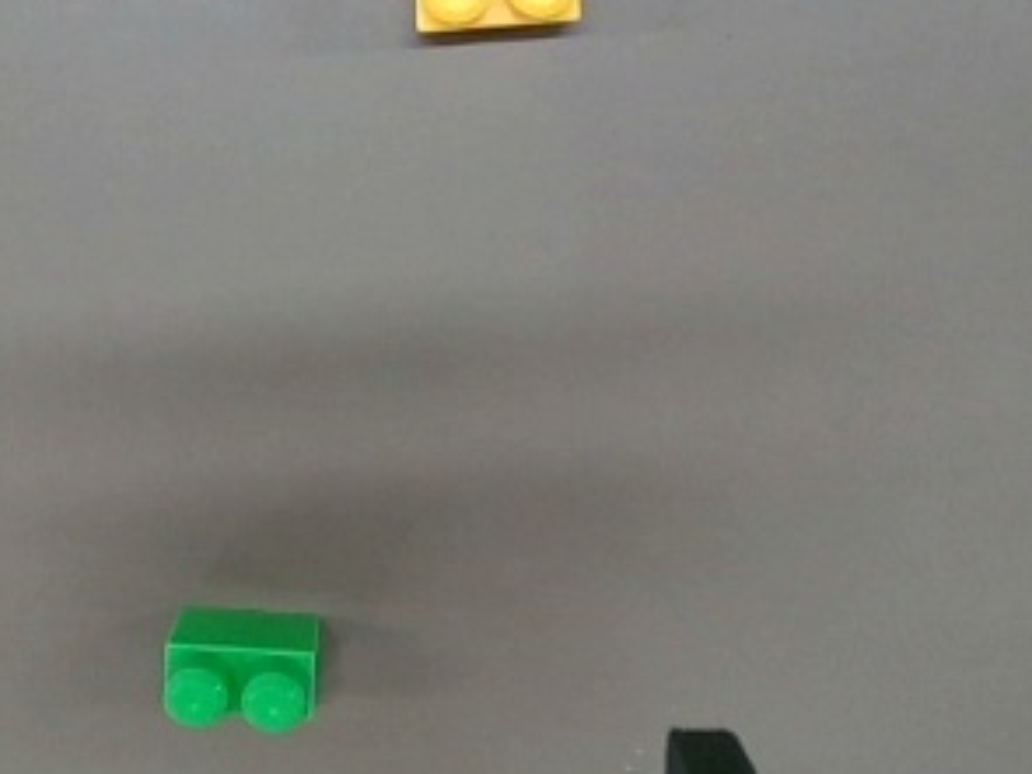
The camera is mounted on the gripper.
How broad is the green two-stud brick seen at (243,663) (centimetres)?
4.3cm.
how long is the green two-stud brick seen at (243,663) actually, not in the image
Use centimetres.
6.3cm.
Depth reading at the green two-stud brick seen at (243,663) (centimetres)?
57.1cm.
